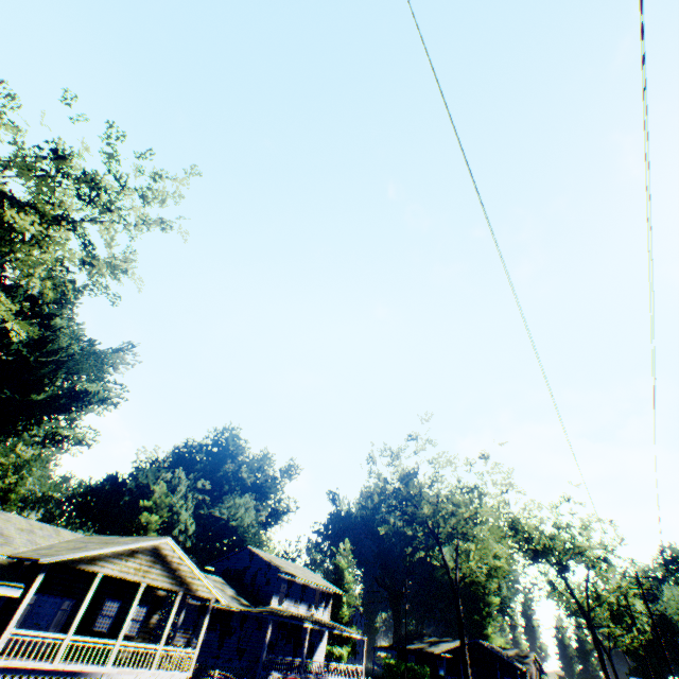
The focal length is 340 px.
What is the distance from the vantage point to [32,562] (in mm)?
18016

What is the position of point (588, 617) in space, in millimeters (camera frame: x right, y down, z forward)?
(35656, 39913, 48656)

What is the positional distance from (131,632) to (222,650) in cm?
889

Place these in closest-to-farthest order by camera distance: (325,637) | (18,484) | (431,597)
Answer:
(325,637)
(18,484)
(431,597)

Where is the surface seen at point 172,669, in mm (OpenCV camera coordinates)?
(-9205, 18206, 18703)

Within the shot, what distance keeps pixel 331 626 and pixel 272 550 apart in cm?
4600

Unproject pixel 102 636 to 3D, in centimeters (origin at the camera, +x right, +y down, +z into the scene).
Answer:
(-1426, 1784, 2042)

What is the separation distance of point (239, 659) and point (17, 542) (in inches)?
845

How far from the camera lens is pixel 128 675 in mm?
17094

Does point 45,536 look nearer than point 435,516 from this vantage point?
Yes

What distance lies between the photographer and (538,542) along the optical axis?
53.7 meters

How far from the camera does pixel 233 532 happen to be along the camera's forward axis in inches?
1853

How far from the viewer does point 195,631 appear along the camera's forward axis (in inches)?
1067

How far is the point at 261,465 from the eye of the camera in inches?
2420

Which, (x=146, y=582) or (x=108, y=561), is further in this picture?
(x=146, y=582)

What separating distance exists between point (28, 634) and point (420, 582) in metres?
79.0

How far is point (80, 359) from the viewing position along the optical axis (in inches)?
1724

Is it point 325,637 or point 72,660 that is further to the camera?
point 325,637

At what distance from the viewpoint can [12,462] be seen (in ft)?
198

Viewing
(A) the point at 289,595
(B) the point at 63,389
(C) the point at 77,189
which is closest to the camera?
(C) the point at 77,189

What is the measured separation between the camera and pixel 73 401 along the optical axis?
135ft

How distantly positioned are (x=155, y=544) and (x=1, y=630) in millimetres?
6966

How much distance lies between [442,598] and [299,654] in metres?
51.9
